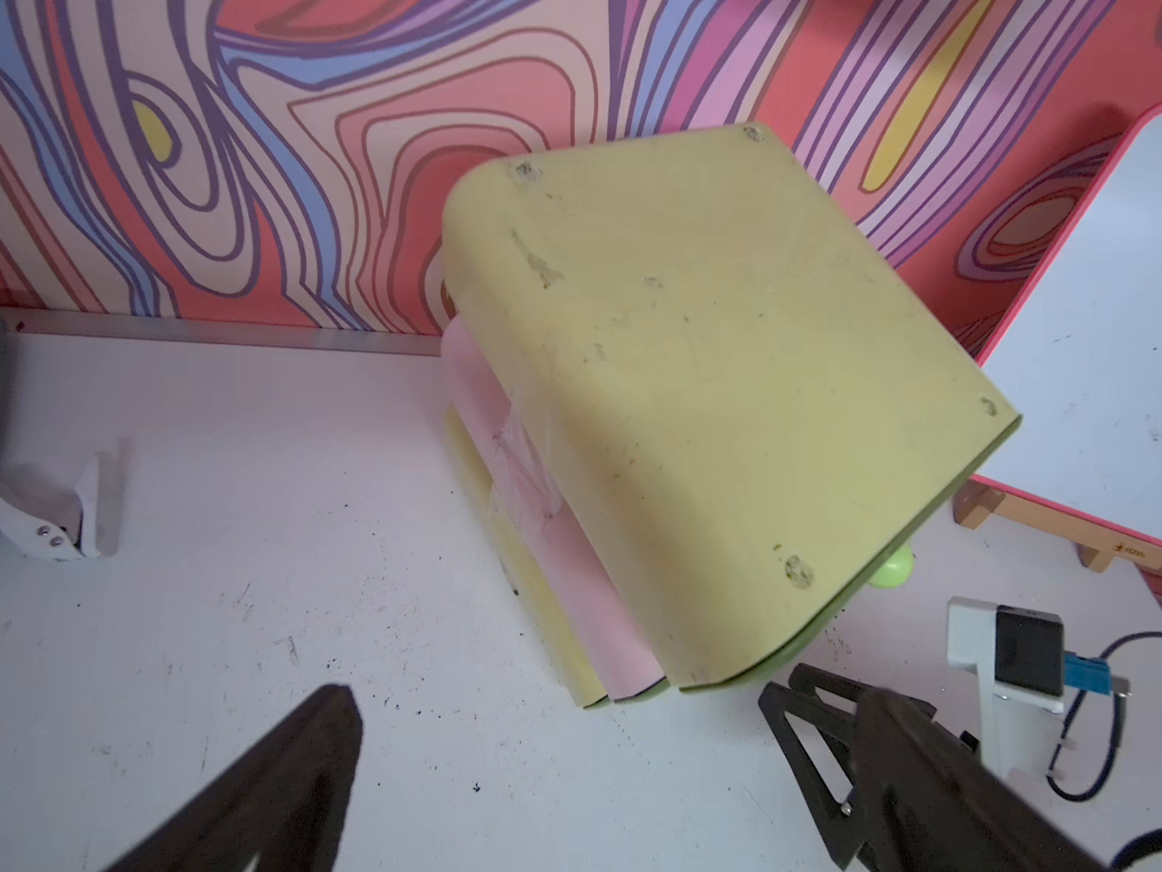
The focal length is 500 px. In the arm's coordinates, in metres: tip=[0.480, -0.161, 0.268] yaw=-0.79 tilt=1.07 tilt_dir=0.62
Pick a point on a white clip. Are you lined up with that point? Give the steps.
White clip: at (51, 542)
Spot straight below the gripper: (500, 759)
Error right in the picture ~ -0.254 m
Error up in the picture ~ 0.092 m
Picture right, in the arm's axes = (cos(yaw), sin(yaw)) = (cos(-0.79), sin(-0.79)) = (0.704, -0.710)
Picture up, in the arm's axes = (-sin(yaw), cos(yaw)) = (0.710, 0.704)
Move = error right * picture right + error up * picture up = -0.254 * (0.704, -0.710) + 0.092 * (0.710, 0.704) = (-0.113, 0.245) m
Goal = tip + move = (0.480, -0.161) + (-0.113, 0.245) = (0.367, 0.084) m
Length of the move = sqrt((-0.113)**2 + 0.245**2) = 0.270 m
Lined up (within 0.02 m)? 0.270 >= 0.02, so no
